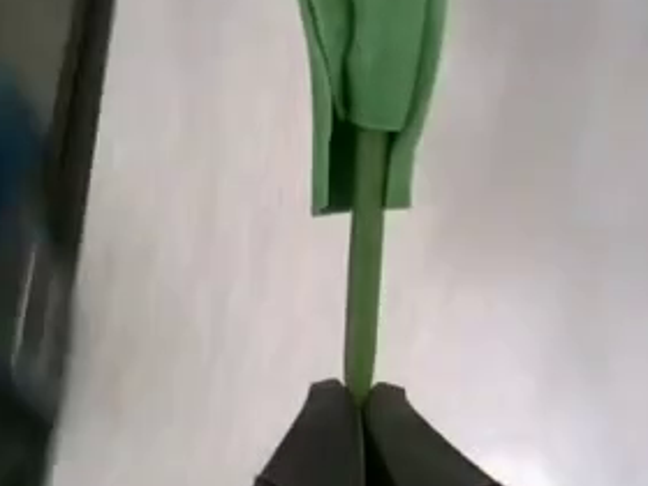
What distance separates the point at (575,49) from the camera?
0.331 m
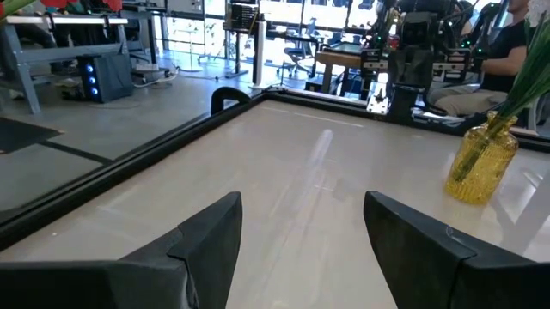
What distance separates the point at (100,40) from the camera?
3.225 m
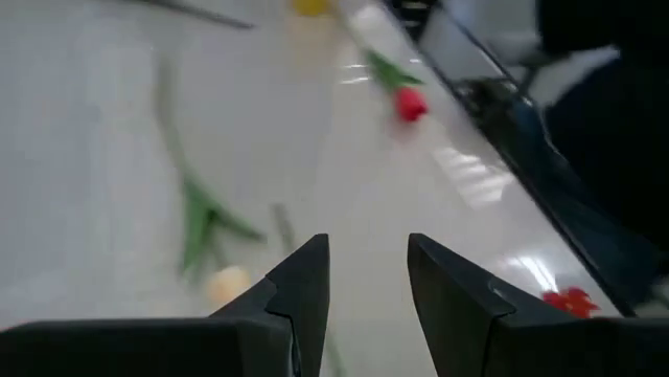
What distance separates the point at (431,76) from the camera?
0.502 m
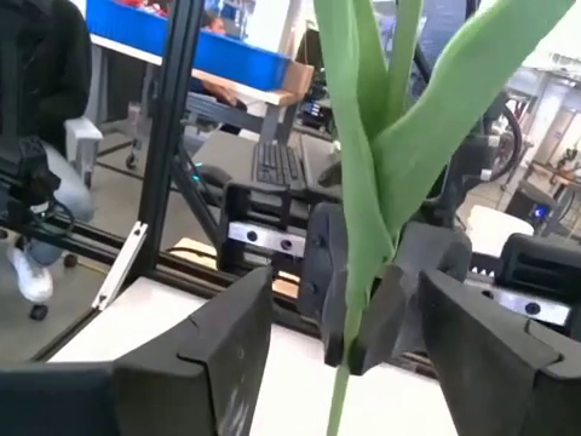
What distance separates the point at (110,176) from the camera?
2.948 m
